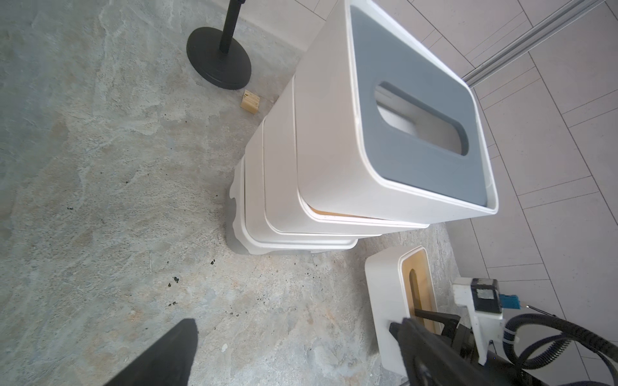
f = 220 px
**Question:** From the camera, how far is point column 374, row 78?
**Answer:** 13.5 centimetres

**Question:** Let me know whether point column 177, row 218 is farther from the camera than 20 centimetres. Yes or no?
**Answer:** yes

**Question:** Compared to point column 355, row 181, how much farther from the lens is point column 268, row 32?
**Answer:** 38.8 centimetres

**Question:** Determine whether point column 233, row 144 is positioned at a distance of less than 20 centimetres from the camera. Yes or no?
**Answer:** no

